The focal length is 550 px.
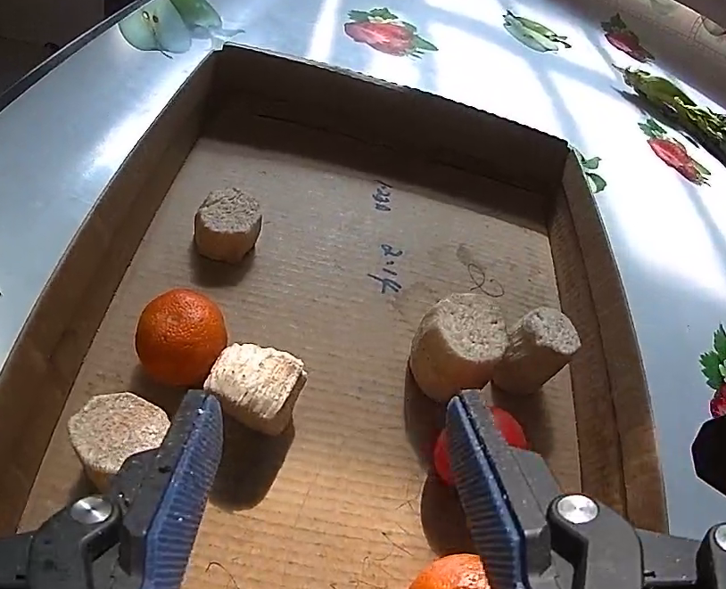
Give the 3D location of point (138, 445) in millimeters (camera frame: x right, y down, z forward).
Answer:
(-61, 43, 139)

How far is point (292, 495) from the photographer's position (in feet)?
0.538

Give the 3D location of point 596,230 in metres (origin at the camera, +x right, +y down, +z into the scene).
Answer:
(0.111, -0.029, 0.243)

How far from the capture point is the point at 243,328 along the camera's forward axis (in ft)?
0.647

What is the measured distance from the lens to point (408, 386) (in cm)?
20.0

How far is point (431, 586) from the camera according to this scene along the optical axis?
0.432 feet

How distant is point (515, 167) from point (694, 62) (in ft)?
1.678

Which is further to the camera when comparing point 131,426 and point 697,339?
point 697,339

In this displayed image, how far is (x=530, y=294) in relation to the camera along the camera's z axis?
249mm

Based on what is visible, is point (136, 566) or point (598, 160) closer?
point (136, 566)

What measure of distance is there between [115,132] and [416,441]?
20.1 centimetres

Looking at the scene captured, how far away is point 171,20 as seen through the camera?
0.300 metres

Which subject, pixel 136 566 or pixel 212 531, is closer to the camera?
pixel 136 566

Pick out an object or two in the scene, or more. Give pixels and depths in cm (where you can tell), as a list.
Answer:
- shallow cardboard tray (160, 159): 21.8 cm
- red tomato (512, 430)

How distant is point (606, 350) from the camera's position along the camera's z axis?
0.692 ft

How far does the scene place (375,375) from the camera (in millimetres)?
199

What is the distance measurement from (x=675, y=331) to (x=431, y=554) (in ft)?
0.620

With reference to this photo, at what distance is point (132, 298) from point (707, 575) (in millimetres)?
195
